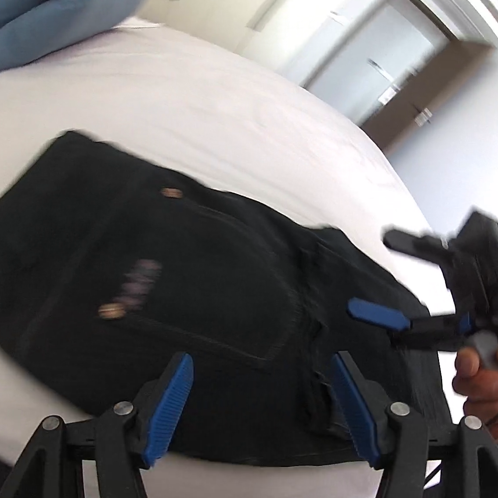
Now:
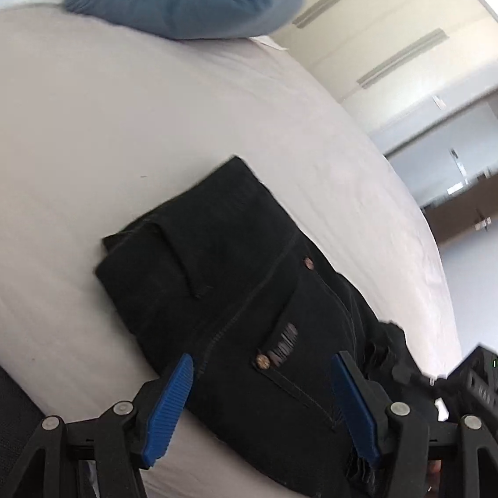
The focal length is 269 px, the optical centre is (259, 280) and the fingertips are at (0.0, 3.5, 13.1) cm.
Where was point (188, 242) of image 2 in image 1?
[12, 224]
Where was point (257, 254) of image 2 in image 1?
[90, 205]
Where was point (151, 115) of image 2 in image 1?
[0, 138]
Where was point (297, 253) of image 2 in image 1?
[151, 188]
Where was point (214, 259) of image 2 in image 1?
[41, 228]
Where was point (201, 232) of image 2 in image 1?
[25, 210]
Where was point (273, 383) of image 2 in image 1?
[139, 333]
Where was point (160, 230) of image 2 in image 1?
out of view
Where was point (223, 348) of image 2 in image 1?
[59, 310]
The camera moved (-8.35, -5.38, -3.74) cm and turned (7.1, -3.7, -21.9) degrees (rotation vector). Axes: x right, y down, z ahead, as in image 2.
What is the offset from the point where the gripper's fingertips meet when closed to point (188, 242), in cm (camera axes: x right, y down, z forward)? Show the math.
In image 1: (12, 224)
Lens distortion: too large to triangulate
Depth by eye ≈ 17.0 cm
Right of the camera ≈ -4.7 cm
Down from the camera ≈ -2.5 cm
From the fingertips = (right, down, depth) - fingertips = (-4.7, -2.5, 17.0) - (0.0, 3.5, 13.1) = (-4.7, -6.0, 3.9) cm
Between the fingers? no
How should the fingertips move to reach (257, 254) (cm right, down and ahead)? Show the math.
In image 1: (90, 205)
Lens distortion: too large to triangulate
Depth by eye ≈ 21.0 cm
Right of the camera = (x - centre x) × depth / focal length = (257 - 259) × 21.0 / 269 = -0.2 cm
Down from the camera = (y - centre y) × depth / focal length = (254 - 280) × 21.0 / 269 = -2.0 cm
From the fingertips = (right, down, depth) - fingertips = (-0.2, -2.0, 21.0) - (0.0, 3.5, 13.1) = (-0.2, -5.5, 7.9) cm
Between the fingers? no
